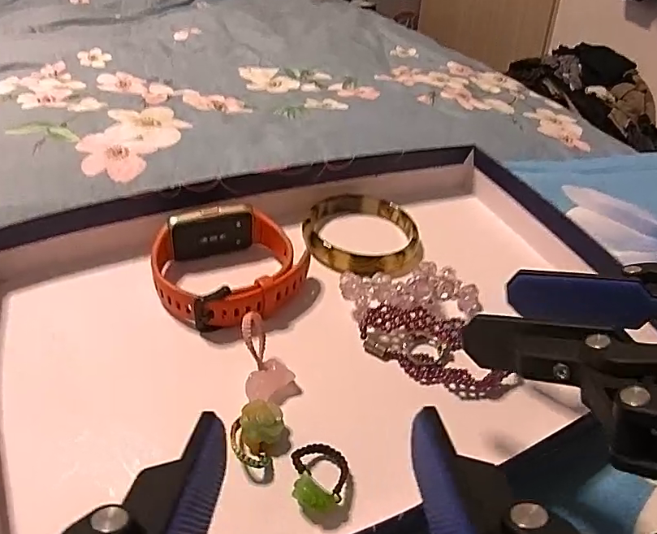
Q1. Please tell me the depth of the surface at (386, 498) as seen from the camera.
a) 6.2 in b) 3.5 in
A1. a

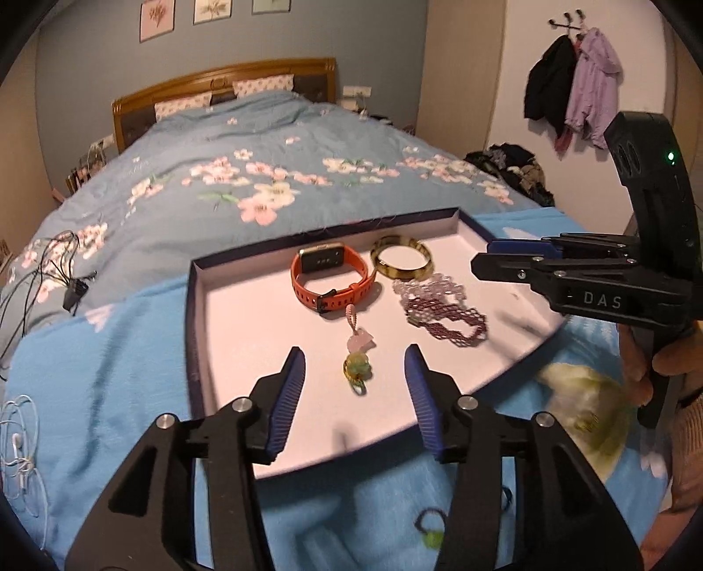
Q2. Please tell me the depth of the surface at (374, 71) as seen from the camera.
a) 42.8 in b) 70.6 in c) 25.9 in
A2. b

